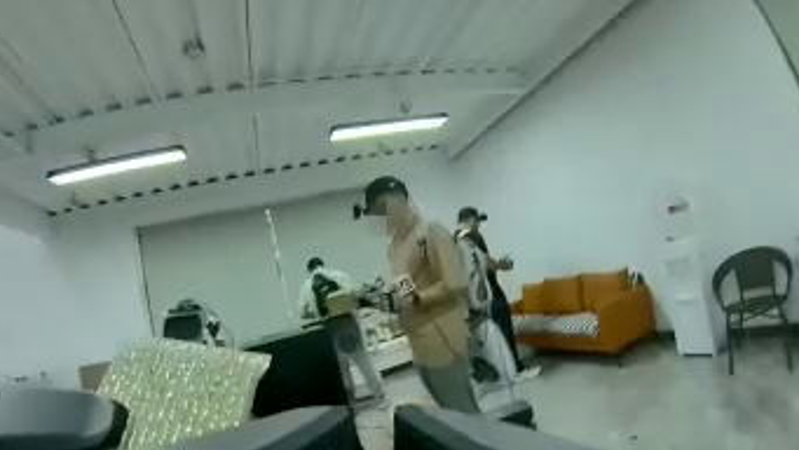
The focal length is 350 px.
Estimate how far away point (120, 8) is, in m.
1.584
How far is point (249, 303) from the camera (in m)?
4.478
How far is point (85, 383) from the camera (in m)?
3.479
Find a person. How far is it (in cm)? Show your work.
Pixel: (422, 275)
Opposite edges: (390, 305), (466, 284)
Size in pixels = √((466 − 390)² + (305 − 284)²) = 79 px
Real size ≈ 35.4 cm
Depth = focal length × real size / size in pixels = 350 × 35.4 / 79 = 156.8 cm
